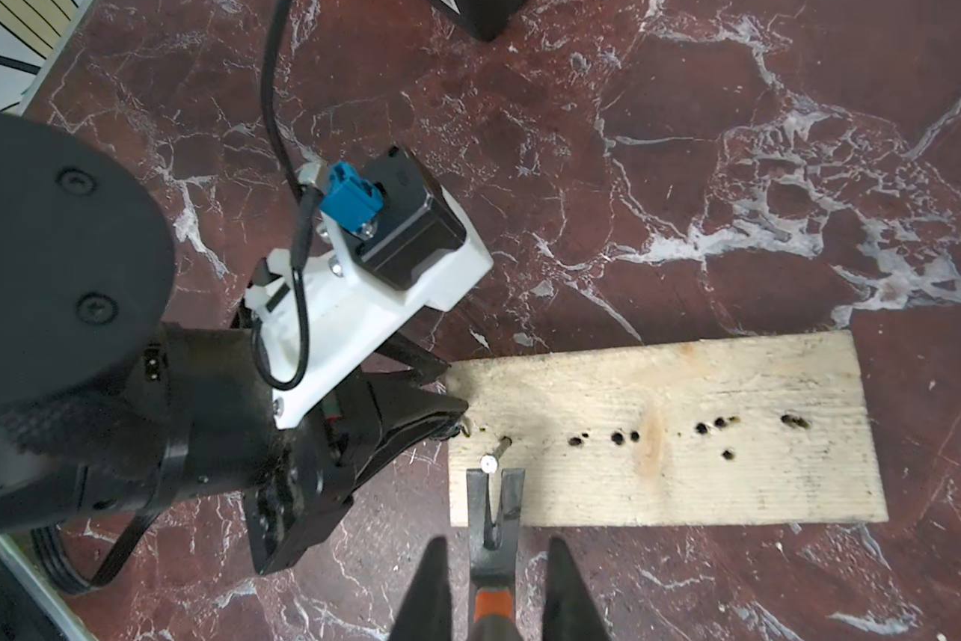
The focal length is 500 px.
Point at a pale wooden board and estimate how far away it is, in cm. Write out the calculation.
Pixel: (798, 473)
Edges: (453, 438), (869, 425)
Apparent size = sqrt((869 - 453)**2 + (438 - 425)**2) = 416 px
Actual size ~ 19.6 cm
Depth = focal length * actual size / apparent size = 500 * 19.6 / 416 = 23.6 cm
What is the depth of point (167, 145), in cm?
40.8
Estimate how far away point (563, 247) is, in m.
0.315
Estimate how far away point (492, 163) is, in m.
0.337
